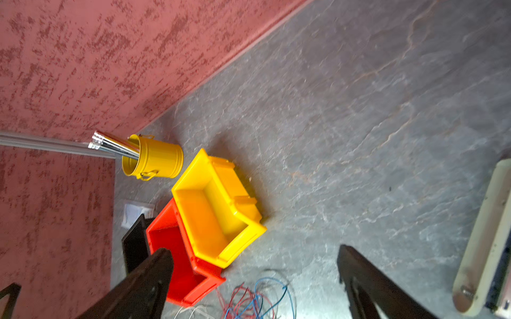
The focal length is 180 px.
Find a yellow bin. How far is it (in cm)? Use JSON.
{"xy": [221, 216], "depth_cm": 39.6}
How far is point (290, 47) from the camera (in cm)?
36.3
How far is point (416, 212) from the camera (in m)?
0.227
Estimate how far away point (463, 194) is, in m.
0.207
